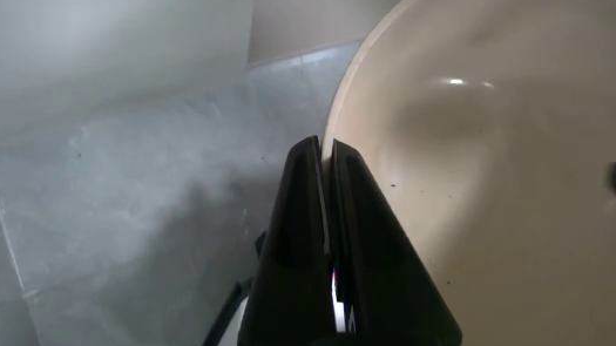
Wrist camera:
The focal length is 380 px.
Checking: how far is point (583, 47) from my camera right now? Give it in cm. Just the number.
Answer: 14.5
How far off is point (81, 275) from point (75, 230)? Give it in cm. Just the number.
Answer: 7.5
Point (507, 290) is how far from the camera? Give it in cm. Just the number.
Answer: 16.3
